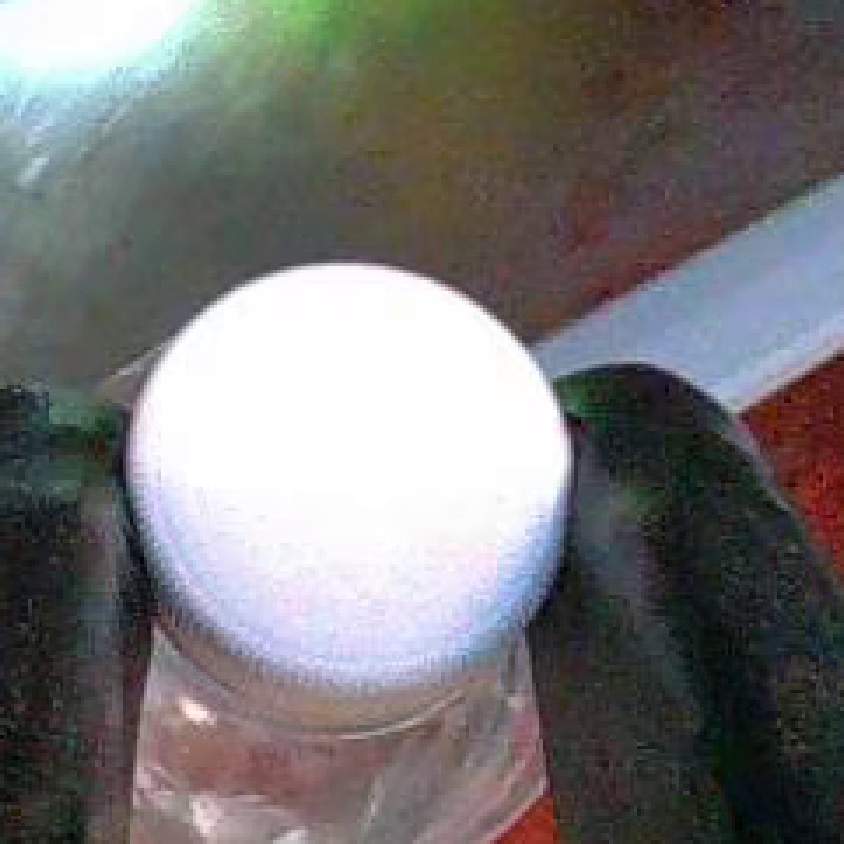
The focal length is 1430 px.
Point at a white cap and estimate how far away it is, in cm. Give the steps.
Location: (344, 481)
Edges: (348, 264), (348, 726)
Apparent span = 726 - 264 = 462 px
Physical span ≈ 3.0 cm
Distance from the camera = focal length × physical span / apparent span = 1430 × 3.0 / 462 = 9.3 cm
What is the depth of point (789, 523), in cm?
7.9
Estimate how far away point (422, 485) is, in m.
0.09
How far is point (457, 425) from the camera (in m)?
0.09
